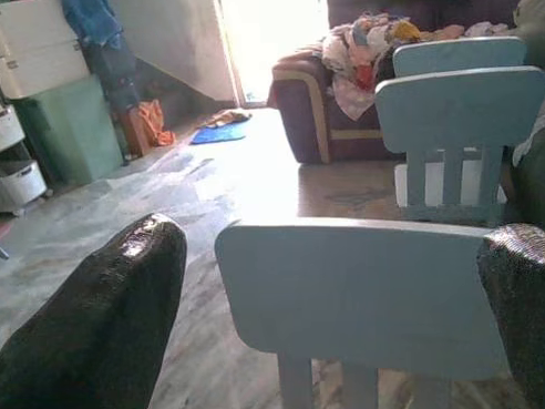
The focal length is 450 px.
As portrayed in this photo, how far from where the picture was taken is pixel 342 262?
1.764ft

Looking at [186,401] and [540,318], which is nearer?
[540,318]

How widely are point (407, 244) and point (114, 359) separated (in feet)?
1.544

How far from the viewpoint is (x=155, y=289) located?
0.082m

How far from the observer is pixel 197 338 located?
1.340 metres

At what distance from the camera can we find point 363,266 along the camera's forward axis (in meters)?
0.529

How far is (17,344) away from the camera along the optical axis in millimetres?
63

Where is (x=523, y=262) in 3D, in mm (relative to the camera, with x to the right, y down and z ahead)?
(46, 11, 80)

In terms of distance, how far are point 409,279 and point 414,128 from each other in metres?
0.666

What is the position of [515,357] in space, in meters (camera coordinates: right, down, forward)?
(0.047, 0.029, 0.083)

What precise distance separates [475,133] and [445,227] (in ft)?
2.188

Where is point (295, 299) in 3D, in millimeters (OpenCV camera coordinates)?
(30, 123, 577)

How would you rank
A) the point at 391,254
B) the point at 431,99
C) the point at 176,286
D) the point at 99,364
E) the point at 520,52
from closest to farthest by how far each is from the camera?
the point at 99,364, the point at 176,286, the point at 391,254, the point at 431,99, the point at 520,52

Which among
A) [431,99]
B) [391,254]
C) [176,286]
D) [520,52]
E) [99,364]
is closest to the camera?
[99,364]

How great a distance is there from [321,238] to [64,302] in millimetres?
482

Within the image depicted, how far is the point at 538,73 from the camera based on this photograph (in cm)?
95.9

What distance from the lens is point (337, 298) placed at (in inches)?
21.81

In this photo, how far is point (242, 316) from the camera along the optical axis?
0.618 metres

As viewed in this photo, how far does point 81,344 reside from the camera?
6.1 cm

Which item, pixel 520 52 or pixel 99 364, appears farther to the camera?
pixel 520 52

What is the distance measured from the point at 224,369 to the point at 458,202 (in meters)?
0.779

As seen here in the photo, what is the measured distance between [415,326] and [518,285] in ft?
1.579

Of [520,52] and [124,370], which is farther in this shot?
[520,52]
